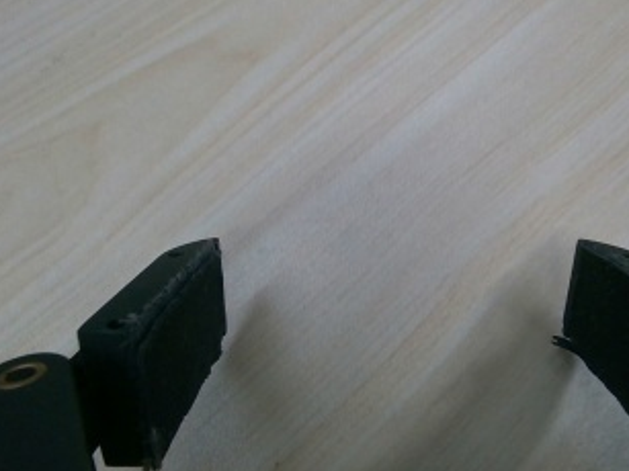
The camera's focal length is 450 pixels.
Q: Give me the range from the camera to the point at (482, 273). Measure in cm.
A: roughly 11.0 centimetres
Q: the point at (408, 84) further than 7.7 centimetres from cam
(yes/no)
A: yes
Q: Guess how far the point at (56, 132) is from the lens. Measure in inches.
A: roughly 5.8 inches
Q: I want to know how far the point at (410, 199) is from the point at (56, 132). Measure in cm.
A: roughly 11.2 centimetres
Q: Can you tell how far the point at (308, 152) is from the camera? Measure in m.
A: roughly 0.131 metres
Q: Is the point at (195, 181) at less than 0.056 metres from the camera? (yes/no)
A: no
